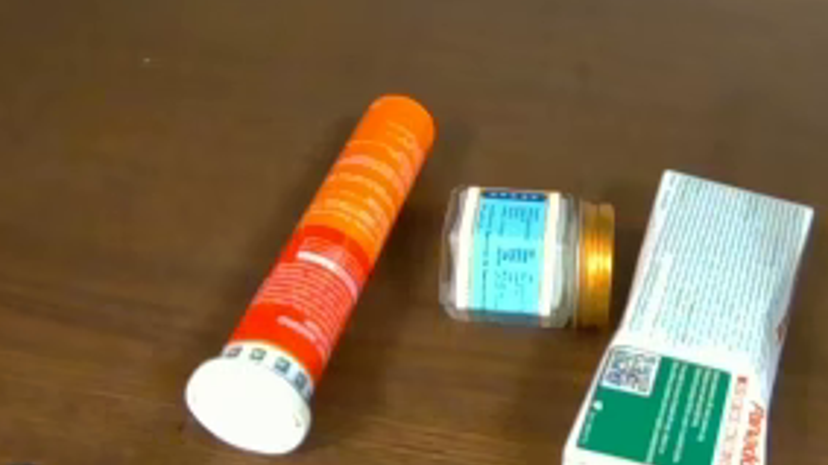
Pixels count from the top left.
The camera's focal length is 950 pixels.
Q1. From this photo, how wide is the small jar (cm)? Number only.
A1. 5.0

